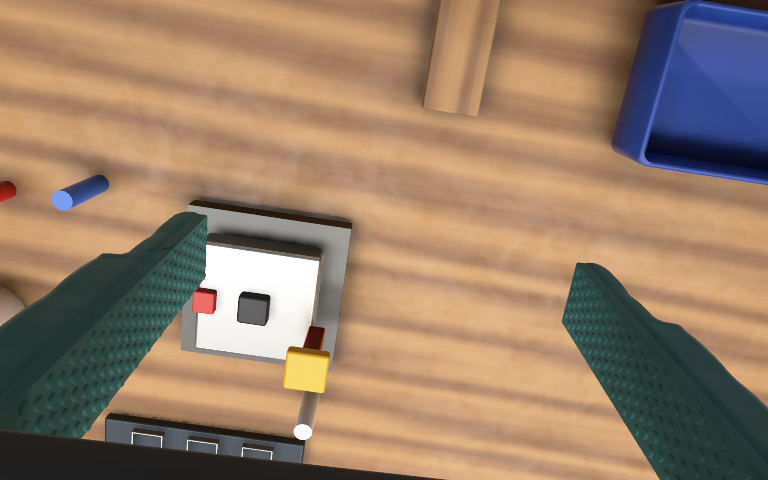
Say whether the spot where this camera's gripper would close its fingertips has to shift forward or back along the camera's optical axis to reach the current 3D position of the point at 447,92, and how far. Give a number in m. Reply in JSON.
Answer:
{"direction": "forward", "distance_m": 0.300}

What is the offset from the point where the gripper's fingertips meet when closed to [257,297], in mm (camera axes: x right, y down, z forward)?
(-117, 42, 327)

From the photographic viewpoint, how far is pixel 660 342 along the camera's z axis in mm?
150

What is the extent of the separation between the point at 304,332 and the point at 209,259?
0.366 ft

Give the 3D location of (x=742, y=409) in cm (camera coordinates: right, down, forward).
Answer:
(7.6, 3.6, 12.4)

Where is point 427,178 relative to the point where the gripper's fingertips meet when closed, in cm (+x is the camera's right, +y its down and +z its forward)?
(4.0, -7.0, 35.4)

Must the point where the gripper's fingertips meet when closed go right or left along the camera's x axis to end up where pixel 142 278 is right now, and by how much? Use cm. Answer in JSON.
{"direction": "left", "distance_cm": 6.3}

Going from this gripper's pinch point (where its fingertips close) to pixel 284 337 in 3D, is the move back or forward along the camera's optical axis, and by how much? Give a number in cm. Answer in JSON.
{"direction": "forward", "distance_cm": 35.2}

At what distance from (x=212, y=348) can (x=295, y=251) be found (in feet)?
0.419

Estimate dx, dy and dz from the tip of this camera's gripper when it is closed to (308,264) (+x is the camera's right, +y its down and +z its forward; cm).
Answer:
(-7.1, 1.2, 32.8)

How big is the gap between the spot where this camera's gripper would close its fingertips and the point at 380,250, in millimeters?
378

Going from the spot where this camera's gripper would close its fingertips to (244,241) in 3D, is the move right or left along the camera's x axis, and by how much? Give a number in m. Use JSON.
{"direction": "left", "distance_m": 0.132}

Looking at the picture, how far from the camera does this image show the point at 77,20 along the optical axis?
0.523 meters

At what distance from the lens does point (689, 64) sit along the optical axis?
1.711 feet

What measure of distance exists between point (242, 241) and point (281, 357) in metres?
0.119

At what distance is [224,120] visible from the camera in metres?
0.549

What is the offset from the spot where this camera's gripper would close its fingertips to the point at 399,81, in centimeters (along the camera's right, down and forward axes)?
(1.2, -15.5, 32.7)

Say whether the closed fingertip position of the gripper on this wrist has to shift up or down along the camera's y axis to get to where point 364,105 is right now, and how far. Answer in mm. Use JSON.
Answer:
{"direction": "up", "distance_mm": 135}

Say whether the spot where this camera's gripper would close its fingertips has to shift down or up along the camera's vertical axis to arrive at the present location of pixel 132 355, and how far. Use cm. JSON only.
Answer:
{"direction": "down", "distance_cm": 1.9}

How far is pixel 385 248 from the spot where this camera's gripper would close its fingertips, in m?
0.377
